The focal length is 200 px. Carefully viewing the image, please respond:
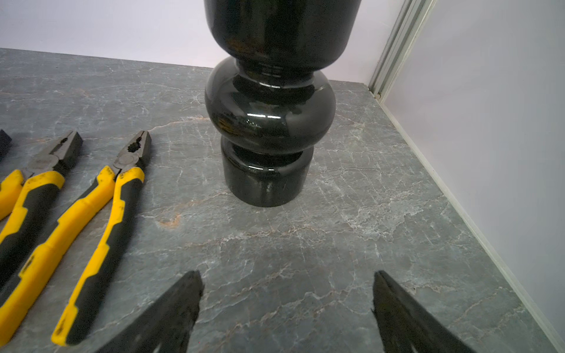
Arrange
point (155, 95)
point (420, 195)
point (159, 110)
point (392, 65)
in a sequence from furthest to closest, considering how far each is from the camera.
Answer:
point (392, 65) → point (155, 95) → point (159, 110) → point (420, 195)

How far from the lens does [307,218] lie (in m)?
0.195

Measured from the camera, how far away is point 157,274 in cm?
14.9

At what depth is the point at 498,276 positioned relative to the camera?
18.4 cm

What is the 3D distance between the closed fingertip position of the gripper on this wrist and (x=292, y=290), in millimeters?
69

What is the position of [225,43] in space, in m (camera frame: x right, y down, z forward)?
(-0.031, -0.064, 0.107)

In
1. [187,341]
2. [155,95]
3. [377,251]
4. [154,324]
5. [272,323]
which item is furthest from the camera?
[155,95]

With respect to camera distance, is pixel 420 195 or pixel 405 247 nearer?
pixel 405 247

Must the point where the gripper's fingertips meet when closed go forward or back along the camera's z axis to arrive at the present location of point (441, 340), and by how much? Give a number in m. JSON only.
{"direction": "back", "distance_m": 0.037}

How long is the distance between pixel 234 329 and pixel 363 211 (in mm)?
153

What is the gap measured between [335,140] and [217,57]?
0.261m

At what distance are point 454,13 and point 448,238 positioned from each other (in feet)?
0.963

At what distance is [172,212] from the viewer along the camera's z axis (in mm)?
182

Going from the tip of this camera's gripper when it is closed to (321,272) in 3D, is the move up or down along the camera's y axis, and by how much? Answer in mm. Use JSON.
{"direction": "down", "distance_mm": 28}

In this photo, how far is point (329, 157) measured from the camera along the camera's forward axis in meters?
0.256

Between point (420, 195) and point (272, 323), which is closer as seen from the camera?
point (272, 323)

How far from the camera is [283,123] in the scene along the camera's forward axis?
4.98 inches

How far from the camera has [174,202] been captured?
18.9 cm

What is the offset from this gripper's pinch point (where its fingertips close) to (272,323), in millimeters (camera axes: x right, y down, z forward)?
(-8, 49, 44)

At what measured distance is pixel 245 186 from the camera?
0.179 metres

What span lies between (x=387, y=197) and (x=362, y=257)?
0.081 m

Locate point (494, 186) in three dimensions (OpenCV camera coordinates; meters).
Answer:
(0.246, 0.016, 0.231)

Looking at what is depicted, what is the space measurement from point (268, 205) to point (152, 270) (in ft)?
0.339

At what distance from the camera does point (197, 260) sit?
0.521 ft

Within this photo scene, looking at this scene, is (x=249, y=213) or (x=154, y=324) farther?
(x=249, y=213)

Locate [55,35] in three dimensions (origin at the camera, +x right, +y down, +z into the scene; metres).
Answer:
(-0.369, -0.205, 0.319)

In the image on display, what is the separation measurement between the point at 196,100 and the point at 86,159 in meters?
0.150
